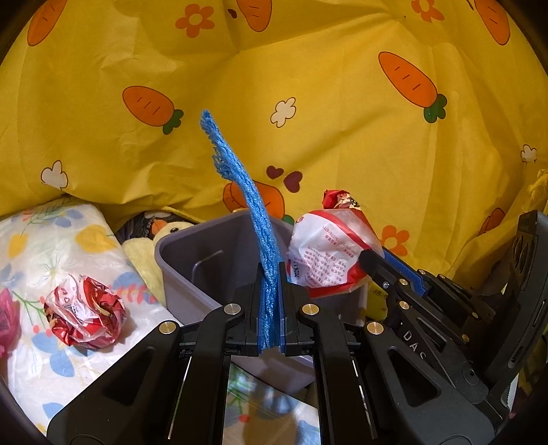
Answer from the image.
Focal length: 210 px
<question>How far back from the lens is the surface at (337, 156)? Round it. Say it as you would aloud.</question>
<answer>Fifteen inches</answer>
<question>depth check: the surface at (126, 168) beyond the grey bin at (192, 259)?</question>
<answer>Yep</answer>
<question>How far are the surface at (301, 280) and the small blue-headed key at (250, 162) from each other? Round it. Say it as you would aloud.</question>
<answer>No small blue-headed key in this image</answer>
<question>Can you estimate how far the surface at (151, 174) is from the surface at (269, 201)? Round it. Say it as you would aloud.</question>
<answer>Twelve inches</answer>
